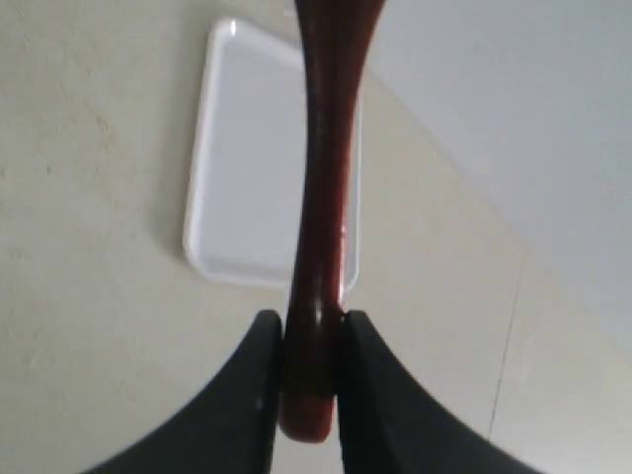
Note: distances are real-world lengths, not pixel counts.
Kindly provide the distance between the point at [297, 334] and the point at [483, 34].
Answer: 48.8 centimeters.
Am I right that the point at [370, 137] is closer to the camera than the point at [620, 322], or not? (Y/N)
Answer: Y.
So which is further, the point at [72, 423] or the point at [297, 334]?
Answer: The point at [72, 423].
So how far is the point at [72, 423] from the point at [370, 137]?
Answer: 41.2 centimeters.
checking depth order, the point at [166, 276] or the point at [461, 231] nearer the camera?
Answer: The point at [166, 276].
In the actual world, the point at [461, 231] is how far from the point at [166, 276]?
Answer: 42.0 centimeters.
